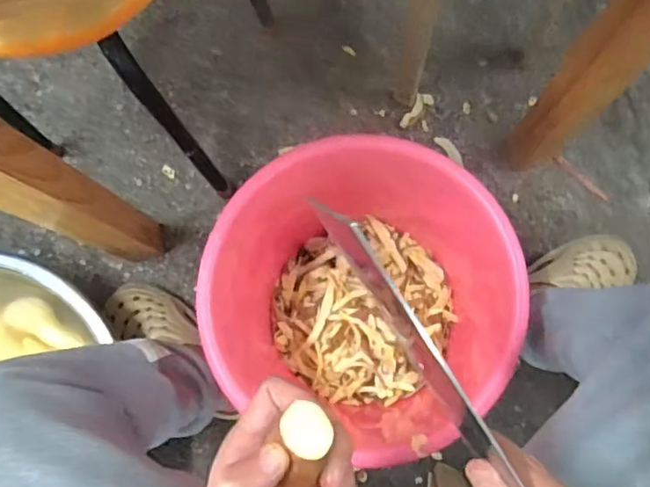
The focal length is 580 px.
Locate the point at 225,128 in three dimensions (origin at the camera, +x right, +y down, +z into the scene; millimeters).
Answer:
(-172, -200, 1015)

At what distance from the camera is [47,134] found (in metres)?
1.03

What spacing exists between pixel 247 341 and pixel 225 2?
2.024 feet

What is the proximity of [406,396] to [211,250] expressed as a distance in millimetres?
351

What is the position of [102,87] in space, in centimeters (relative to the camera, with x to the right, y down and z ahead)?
(-39.7, -28.0, 105.0)

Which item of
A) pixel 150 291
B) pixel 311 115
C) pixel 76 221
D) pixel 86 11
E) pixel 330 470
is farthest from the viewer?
pixel 311 115

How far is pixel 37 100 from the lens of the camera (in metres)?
1.04

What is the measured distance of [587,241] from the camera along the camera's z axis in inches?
34.59

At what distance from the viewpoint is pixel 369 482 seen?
896 millimetres

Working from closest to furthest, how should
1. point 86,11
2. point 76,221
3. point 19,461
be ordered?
point 19,461
point 86,11
point 76,221

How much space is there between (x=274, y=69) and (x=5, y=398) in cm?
77.5

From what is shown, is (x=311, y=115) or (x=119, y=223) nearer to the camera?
(x=119, y=223)

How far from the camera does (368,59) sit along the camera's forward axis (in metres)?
1.05

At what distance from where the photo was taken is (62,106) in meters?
1.04

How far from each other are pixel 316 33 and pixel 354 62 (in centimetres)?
9.6

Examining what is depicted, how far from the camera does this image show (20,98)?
3.435 ft

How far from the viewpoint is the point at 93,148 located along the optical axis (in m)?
1.03

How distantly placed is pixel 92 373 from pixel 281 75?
26.68 inches

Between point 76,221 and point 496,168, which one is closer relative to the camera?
point 76,221

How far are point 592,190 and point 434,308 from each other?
1.208 ft

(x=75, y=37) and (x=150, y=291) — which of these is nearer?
(x=75, y=37)

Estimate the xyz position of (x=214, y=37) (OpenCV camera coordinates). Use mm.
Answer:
(-201, -376, 1058)

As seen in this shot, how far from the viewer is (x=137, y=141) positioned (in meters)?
1.02
